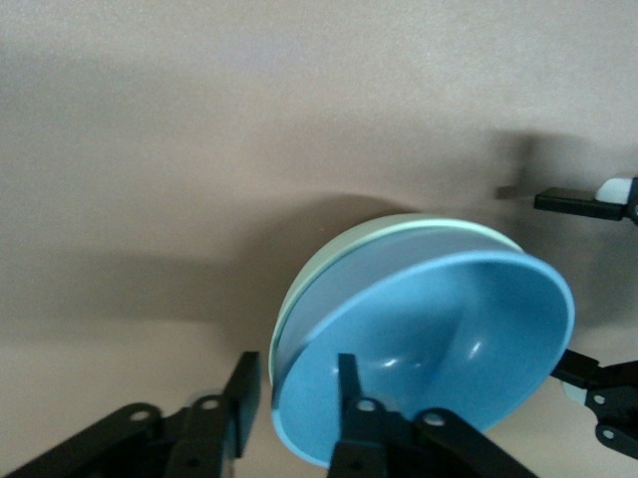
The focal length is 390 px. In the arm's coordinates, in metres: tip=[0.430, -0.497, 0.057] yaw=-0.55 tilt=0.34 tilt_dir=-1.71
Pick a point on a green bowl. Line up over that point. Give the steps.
Green bowl: pixel (329, 261)
Going straight down, the gripper lands at: (288, 309)
Offset right in the image ≈ 0.017 m
Offset up in the image ≈ 0.050 m
Image right, in the arm's axes = (cos(yaw), sin(yaw)) = (cos(-0.55), sin(-0.55)) = (0.853, -0.523)
Image up, in the arm's axes = (-sin(yaw), cos(yaw)) = (0.523, 0.853)
Move = offset right * image right + offset up * image up = 0.017 * (0.853, -0.523) + 0.050 * (0.523, 0.853) = (0.041, 0.034) m
Target = tip + move = (0.430, -0.497) + (0.041, 0.034) = (0.471, -0.463) m
Distance to move = sqrt(0.041^2 + 0.034^2) = 0.053 m
Lined up already (within 0.02 m)? 0.053 >= 0.02, so no
